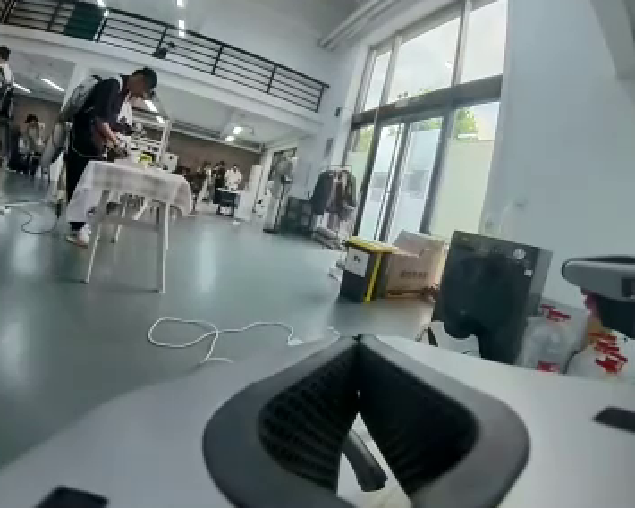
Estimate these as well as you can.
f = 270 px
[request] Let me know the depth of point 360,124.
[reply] 465.4 centimetres
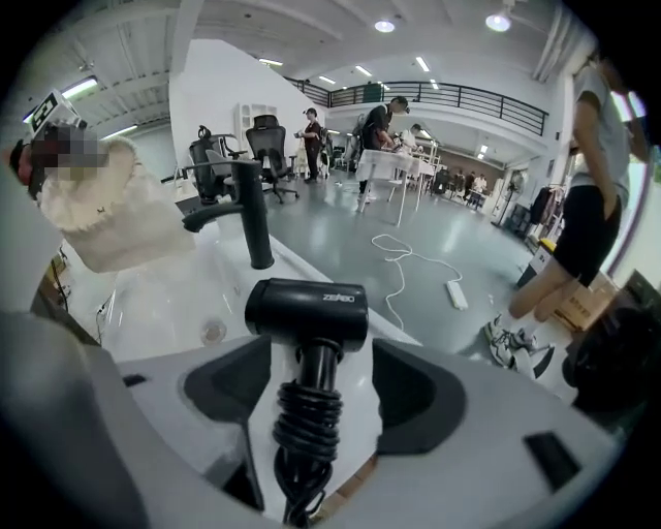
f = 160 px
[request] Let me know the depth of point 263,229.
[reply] 24.0 centimetres
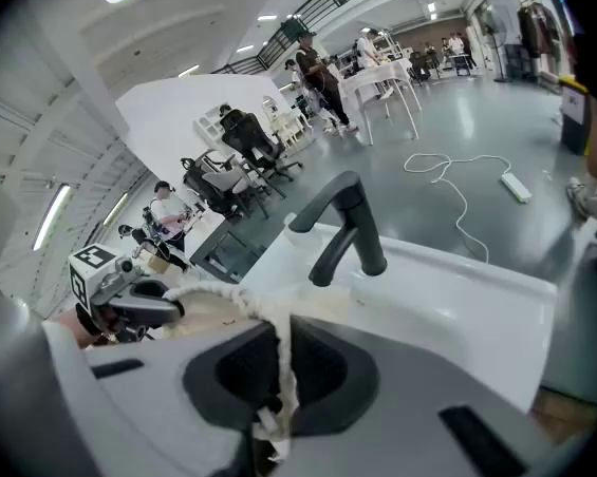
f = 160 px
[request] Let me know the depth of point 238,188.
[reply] 163.1 centimetres
